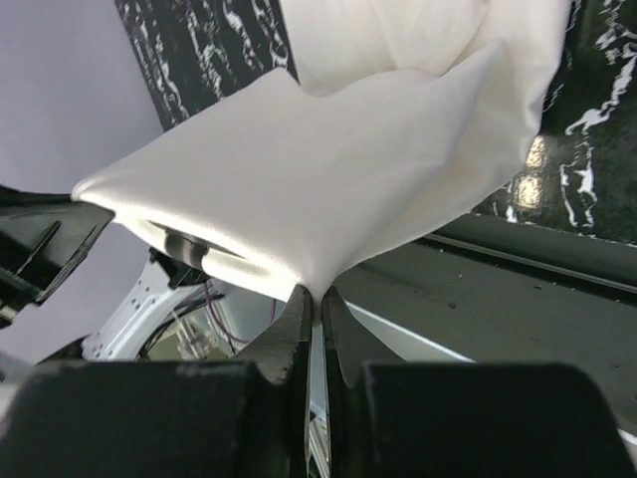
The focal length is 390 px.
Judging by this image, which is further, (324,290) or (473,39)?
(473,39)

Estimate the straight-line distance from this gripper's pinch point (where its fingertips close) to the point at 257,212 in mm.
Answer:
47

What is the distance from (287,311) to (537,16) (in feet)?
0.702

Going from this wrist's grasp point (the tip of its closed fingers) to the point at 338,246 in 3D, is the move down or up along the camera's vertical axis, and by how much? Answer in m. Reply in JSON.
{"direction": "up", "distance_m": 0.018}

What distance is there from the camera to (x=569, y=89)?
0.741ft

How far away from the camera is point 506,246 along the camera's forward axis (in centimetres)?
30.7

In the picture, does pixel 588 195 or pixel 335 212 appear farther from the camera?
pixel 588 195

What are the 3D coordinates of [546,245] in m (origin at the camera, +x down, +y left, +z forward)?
(0.002, -0.163, 0.282)

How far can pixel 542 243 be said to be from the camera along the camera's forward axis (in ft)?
0.931

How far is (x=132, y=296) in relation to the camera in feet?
1.740

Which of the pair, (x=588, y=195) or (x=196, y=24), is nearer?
(x=588, y=195)

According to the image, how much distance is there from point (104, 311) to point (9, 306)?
556 millimetres

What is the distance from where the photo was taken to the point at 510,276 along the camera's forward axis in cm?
31.4

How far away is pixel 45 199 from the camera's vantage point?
0.907 feet

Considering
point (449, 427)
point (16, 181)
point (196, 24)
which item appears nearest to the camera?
point (449, 427)

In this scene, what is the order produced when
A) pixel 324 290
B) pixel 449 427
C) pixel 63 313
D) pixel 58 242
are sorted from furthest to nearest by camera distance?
pixel 63 313 > pixel 58 242 > pixel 324 290 > pixel 449 427

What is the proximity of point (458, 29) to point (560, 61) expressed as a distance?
2.48 inches

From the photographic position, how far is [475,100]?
210 millimetres

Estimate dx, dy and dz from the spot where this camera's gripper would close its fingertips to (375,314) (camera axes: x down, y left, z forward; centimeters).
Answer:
(6.7, -6.6, 32.4)

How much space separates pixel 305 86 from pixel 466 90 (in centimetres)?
19.8

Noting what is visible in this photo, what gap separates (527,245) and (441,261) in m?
0.081

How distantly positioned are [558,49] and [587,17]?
0.019 meters

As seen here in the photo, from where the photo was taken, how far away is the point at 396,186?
6.63 inches

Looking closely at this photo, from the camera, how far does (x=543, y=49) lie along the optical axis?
215mm

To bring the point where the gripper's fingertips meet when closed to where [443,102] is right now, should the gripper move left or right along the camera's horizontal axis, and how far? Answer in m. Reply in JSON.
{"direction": "right", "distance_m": 0.068}

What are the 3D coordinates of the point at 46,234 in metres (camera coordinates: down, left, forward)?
(-0.006, 0.188, 0.263)

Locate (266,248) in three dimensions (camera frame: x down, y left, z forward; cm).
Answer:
(0.2, 2.1, 14.9)
